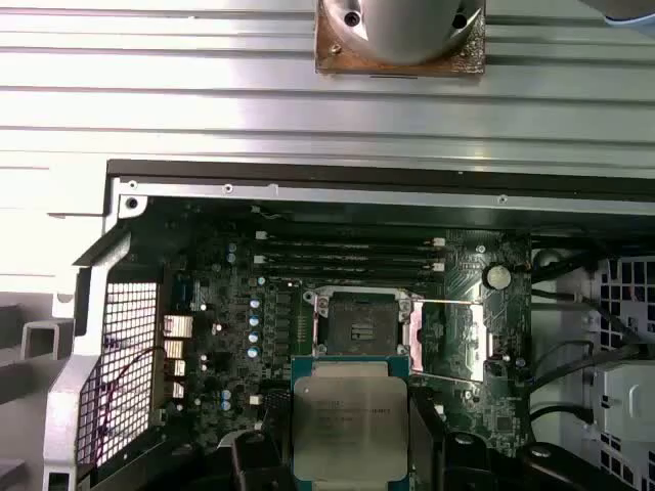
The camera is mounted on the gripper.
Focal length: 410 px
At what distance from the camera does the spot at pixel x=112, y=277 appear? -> The spot at pixel x=112, y=277 has a depth from the camera of 0.228 m.
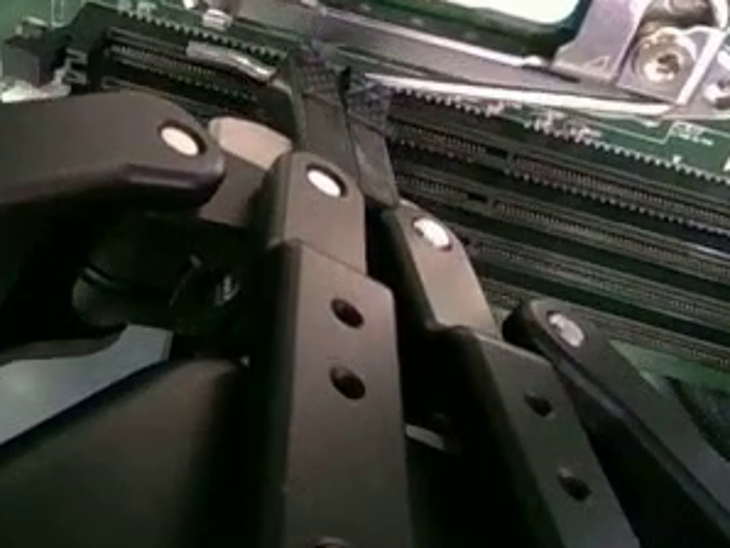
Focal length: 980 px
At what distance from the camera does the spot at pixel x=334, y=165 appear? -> The spot at pixel x=334, y=165 has a depth from the camera of 0.124 m.
